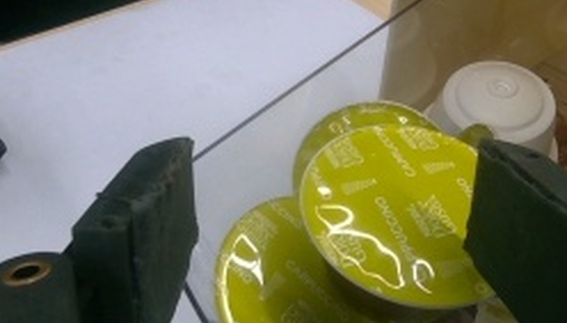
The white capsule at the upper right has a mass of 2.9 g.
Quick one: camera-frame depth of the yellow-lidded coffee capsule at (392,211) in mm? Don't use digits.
One hundred fifteen millimetres.
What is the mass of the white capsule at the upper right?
2.9 g
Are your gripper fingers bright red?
No, your gripper fingers are dark.
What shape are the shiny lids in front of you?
The shiny lids are round.
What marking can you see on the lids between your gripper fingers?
They have pale printed words and small graphics repeated across them.
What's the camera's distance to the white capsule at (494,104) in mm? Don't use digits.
One hundred sixty-six millimetres.
